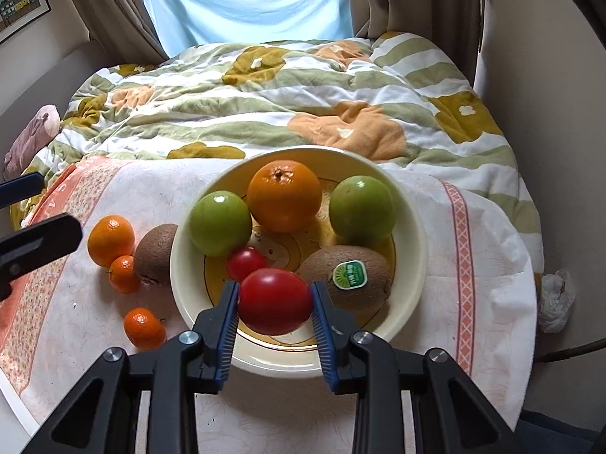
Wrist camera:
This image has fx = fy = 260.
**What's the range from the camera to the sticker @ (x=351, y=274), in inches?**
Around 5.9 inches

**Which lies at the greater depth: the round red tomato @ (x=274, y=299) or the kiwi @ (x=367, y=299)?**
The kiwi

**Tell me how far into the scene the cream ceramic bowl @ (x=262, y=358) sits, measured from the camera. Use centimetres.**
Around 15.2 centimetres

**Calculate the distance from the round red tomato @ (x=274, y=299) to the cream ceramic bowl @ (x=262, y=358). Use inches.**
Around 3.0 inches

